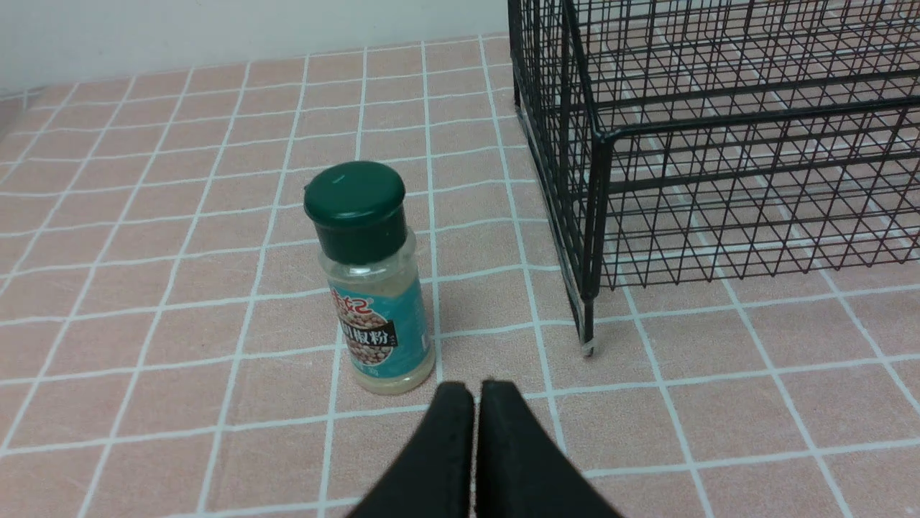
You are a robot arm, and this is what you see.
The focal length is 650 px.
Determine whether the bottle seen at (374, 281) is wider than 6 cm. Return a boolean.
False
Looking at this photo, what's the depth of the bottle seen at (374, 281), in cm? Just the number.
23.7
